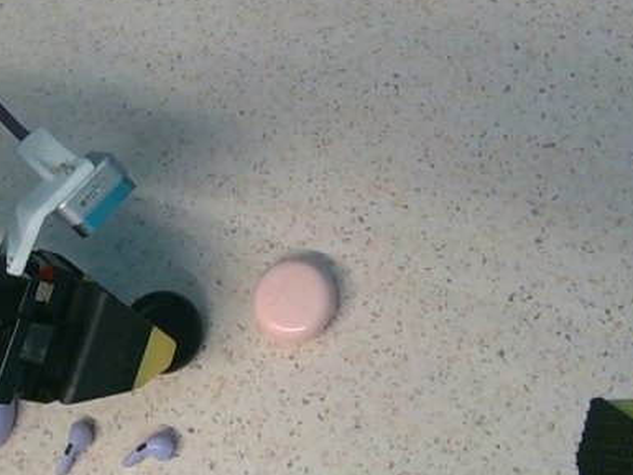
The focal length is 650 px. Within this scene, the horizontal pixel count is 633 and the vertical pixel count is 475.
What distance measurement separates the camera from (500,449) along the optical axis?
342 mm

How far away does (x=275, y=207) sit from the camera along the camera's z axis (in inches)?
16.53

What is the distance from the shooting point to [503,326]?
0.363 m

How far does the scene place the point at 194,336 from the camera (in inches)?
15.40

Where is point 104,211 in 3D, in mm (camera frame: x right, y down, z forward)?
(-109, -13, 324)

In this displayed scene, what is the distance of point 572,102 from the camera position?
0.399 meters

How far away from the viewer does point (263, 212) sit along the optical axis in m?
0.421

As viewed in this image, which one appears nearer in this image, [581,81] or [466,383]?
[466,383]

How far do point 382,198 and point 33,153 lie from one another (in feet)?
0.675

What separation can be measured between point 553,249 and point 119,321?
240 mm

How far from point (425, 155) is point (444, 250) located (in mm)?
64

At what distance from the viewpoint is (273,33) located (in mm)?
472

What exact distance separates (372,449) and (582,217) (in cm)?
17.4

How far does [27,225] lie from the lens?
300 mm

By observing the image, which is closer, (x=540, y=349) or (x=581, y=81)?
(x=540, y=349)

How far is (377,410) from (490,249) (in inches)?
4.39

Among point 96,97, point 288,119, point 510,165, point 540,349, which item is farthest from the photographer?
point 96,97

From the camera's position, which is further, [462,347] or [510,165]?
[510,165]

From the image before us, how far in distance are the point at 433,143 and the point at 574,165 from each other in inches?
3.26

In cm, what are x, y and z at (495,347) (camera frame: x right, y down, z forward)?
(9.6, 5.9, 36.0)

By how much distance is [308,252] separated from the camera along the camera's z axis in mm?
404

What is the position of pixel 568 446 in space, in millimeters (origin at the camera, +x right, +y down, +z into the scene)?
(124, 103, 336)

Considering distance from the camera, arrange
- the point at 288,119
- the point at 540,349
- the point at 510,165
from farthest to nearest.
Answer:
the point at 288,119
the point at 510,165
the point at 540,349
